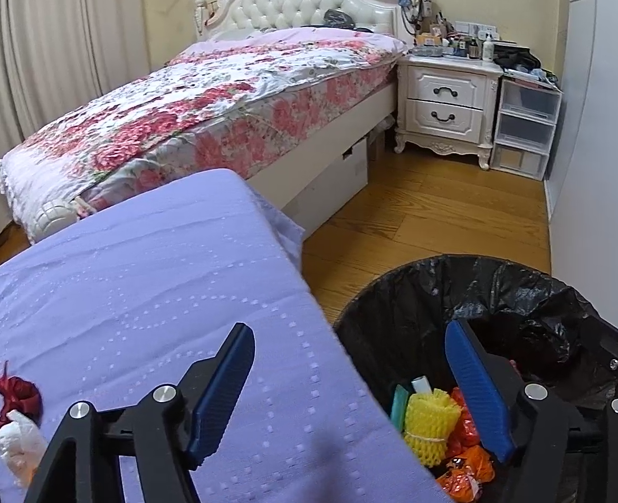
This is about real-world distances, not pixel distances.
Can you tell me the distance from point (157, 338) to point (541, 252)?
1.289 meters

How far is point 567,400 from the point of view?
0.707 ft

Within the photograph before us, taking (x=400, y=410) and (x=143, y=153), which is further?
(x=143, y=153)

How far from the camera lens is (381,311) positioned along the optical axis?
0.982 feet

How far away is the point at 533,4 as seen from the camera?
1.066 m

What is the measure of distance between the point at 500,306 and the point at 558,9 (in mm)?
1937

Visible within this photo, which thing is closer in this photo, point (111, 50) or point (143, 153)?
point (143, 153)

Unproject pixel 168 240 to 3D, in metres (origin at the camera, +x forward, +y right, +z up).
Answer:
(0.274, -0.127, 0.009)

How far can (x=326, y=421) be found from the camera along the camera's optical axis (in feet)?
0.468

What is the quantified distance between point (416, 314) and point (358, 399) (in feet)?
0.584

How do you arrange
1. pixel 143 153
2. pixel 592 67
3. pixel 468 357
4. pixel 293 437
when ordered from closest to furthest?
pixel 468 357, pixel 293 437, pixel 143 153, pixel 592 67

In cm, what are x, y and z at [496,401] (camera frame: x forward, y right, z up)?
(6.8, 4.8, -4.0)

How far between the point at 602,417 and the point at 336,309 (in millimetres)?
945

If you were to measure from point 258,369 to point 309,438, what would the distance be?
4.9 centimetres

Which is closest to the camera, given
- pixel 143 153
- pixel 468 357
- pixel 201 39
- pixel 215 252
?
pixel 468 357

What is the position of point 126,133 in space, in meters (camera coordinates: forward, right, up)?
(0.583, -0.398, 0.246)

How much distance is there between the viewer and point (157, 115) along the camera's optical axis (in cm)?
63.9

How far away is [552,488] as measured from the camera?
36 mm

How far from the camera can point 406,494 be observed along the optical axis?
109 mm

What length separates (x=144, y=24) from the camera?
7.246 feet

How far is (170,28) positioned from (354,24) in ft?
6.576

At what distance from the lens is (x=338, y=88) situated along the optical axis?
1.050 meters

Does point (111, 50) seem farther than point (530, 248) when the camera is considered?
Yes
